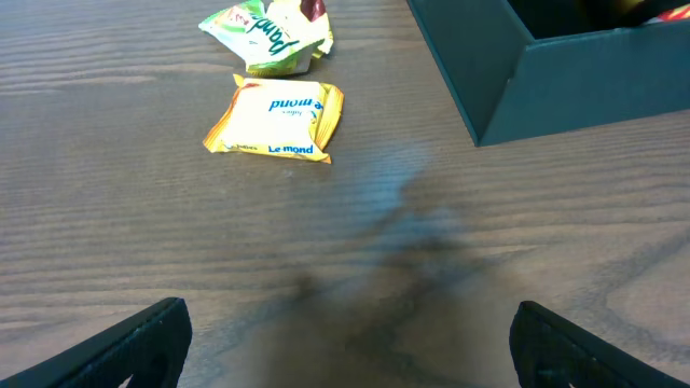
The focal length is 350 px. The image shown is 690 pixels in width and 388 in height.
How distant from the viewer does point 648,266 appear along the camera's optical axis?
187mm

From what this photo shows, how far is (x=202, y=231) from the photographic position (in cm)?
20.7

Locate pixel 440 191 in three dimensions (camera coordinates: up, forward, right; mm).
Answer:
(2, 215, 57)

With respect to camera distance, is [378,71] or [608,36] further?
[378,71]

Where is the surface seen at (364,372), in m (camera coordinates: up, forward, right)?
(-0.085, 0.166, 0.008)

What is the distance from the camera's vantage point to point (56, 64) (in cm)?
28.9

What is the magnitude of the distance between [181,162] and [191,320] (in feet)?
0.347

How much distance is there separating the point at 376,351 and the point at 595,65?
0.604ft

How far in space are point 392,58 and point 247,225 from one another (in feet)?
0.569

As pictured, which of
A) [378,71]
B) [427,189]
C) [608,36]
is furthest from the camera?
[378,71]

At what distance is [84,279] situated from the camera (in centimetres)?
19.4

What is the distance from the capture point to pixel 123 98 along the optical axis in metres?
0.266

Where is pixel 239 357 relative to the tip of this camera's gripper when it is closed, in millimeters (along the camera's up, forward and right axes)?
(-47, 76, -52)

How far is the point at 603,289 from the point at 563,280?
0.065 feet

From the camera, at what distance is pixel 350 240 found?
0.200m

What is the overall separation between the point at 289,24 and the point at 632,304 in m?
0.265

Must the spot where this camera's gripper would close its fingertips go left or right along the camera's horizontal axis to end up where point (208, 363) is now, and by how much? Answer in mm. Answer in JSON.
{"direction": "left", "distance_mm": 67}

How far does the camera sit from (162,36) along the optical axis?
0.303 metres

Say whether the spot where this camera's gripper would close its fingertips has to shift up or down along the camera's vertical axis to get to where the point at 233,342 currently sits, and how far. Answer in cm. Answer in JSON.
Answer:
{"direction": "down", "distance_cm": 4.1}

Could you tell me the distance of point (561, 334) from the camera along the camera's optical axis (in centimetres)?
7.3

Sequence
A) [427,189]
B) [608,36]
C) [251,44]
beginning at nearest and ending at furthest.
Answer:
[608,36] < [427,189] < [251,44]

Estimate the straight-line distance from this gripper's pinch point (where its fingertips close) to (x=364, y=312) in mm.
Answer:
90

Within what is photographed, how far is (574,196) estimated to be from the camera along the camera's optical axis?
0.688 feet

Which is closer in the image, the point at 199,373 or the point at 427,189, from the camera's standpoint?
the point at 199,373

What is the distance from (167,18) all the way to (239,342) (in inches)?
11.61

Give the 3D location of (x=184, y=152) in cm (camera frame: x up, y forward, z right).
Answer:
(2.8, 23.7, -11.1)
